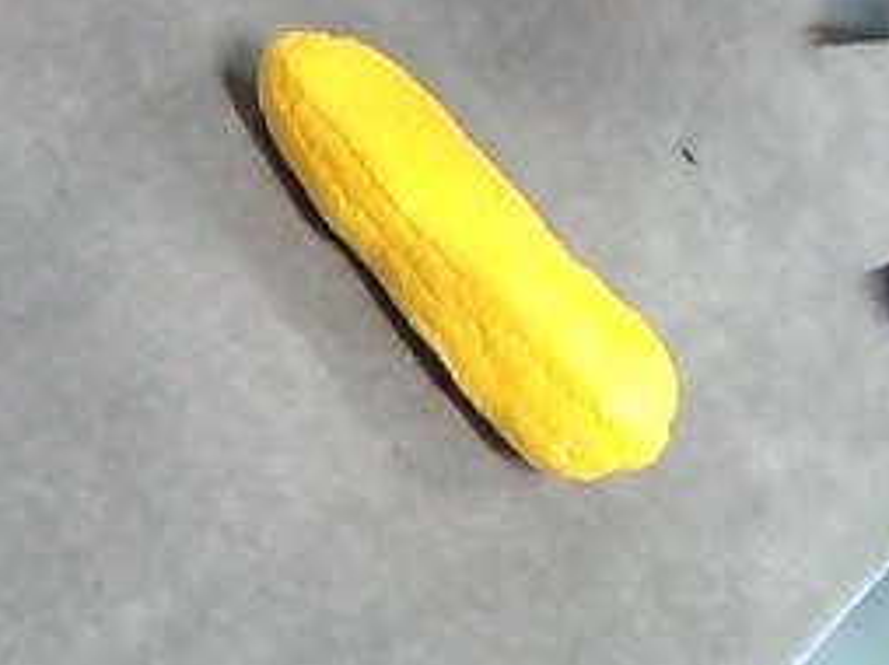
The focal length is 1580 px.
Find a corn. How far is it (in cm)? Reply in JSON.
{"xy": [463, 250], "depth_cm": 37.5}
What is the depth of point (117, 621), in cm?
33.9
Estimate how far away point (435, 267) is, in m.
0.376
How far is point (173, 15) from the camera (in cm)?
39.2
